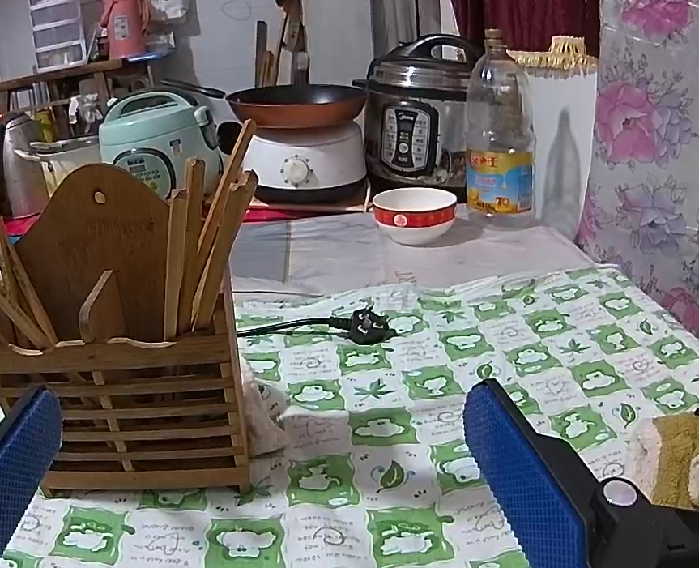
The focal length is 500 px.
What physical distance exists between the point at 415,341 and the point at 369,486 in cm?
17.8

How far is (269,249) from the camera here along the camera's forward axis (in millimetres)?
707

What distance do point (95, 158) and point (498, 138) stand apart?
722mm

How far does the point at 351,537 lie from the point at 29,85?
232.9cm

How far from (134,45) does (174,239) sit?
78.74 inches

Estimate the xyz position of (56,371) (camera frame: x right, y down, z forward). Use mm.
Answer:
(-155, 50, 232)

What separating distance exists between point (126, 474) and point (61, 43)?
6.918 ft

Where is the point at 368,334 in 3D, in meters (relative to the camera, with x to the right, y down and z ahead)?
(0.018, 0.045, 0.447)

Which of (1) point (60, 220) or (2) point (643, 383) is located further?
(2) point (643, 383)

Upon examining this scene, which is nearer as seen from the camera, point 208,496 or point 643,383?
point 208,496

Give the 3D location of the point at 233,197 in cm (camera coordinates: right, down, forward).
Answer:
(-4.4, -3.3, 18.3)

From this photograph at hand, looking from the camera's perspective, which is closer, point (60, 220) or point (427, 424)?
point (60, 220)

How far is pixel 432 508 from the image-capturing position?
0.889ft

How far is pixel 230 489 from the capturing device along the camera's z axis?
28.7cm

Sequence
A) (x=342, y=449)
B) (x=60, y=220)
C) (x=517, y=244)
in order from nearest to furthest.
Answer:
1. (x=60, y=220)
2. (x=342, y=449)
3. (x=517, y=244)

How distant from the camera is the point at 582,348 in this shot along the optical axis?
0.41 metres

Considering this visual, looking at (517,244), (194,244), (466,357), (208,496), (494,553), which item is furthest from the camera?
(517,244)

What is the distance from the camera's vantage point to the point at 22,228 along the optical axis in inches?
33.45

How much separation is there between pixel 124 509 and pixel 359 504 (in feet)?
0.47

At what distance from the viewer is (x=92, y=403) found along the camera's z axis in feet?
0.81

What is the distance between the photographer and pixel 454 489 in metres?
0.28

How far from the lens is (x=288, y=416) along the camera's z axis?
0.35 metres

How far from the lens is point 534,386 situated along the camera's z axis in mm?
370
